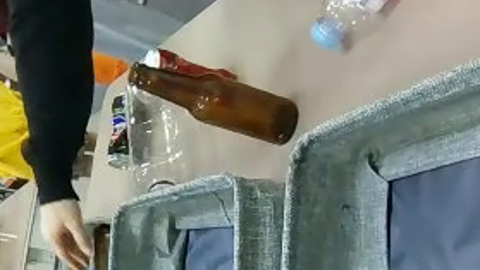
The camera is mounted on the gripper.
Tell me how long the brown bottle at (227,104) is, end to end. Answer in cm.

19.4

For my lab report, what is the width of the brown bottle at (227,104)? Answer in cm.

5.0

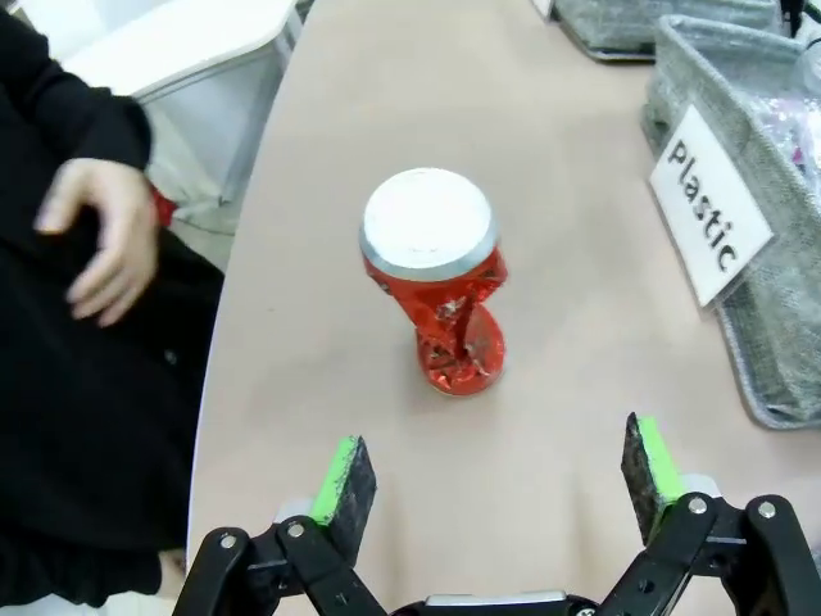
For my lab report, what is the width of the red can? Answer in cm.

4.6

